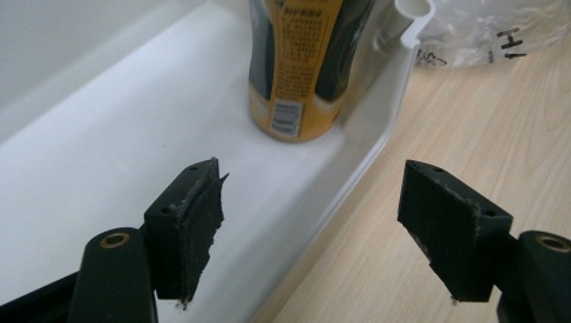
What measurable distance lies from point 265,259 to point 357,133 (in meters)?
0.093

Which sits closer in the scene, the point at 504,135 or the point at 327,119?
the point at 327,119

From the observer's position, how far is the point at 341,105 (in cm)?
18.1

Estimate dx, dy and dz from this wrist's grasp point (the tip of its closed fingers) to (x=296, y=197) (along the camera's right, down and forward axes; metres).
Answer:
(-0.003, 0.014, 0.065)

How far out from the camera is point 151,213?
2.68 inches

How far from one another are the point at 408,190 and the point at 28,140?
0.222 meters

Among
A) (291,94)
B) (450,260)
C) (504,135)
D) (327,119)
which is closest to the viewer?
(450,260)

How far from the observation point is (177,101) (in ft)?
0.656

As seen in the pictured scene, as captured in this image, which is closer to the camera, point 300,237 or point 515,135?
point 300,237

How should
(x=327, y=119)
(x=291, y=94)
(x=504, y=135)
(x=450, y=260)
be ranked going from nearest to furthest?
1. (x=450, y=260)
2. (x=291, y=94)
3. (x=327, y=119)
4. (x=504, y=135)

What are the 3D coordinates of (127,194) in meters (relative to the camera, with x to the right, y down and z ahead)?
(-0.095, 0.020, 0.174)

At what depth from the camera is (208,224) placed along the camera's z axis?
8.5 cm

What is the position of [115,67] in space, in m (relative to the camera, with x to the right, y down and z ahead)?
(-0.122, -0.067, 0.208)

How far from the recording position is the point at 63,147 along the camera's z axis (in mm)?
183

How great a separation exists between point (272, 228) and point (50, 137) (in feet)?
0.502

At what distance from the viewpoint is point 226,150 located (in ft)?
0.619

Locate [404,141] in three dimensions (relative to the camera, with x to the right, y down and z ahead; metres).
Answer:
(0.081, -0.013, 0.199)

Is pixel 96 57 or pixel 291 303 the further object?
pixel 96 57

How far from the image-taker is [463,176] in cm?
19.2

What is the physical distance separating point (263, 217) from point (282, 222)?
0.038 feet

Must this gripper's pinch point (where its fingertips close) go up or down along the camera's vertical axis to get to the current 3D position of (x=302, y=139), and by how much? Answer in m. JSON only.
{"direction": "up", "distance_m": 0.022}

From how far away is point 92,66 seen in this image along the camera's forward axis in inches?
8.10

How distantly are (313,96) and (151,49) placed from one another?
0.458 ft

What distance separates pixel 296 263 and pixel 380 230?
54 mm

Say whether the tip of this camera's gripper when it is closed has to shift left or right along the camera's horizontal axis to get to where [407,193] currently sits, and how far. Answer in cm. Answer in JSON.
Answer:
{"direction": "right", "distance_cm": 3.0}

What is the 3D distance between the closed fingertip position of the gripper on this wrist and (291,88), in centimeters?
5.6

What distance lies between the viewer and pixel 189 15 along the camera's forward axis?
0.230 m
